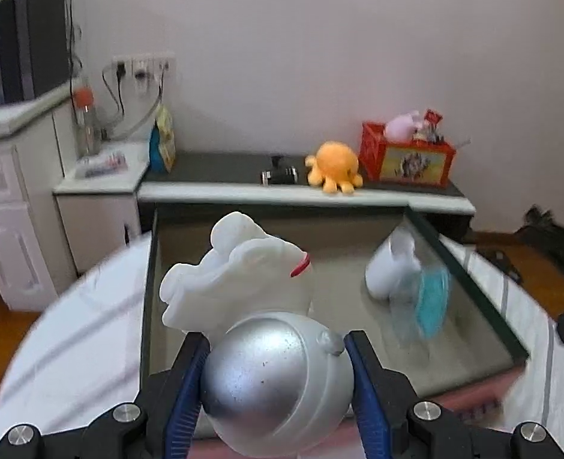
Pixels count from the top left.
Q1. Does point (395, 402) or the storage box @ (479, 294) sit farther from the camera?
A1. storage box @ (479, 294)

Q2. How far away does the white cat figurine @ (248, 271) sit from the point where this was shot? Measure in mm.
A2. 109

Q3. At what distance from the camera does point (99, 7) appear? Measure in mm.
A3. 1068

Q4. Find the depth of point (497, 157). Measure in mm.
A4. 1530

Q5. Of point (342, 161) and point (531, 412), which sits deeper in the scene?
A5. point (342, 161)

